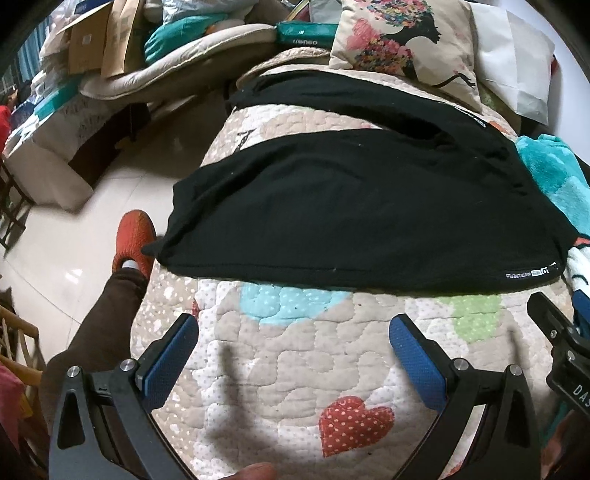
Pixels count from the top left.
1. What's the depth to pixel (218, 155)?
25.2 cm
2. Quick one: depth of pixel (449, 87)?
32.2 cm
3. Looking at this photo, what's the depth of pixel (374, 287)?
14.8 cm
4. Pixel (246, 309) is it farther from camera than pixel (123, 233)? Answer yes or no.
no
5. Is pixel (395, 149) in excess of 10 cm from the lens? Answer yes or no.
yes
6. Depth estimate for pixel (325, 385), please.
11.6 cm
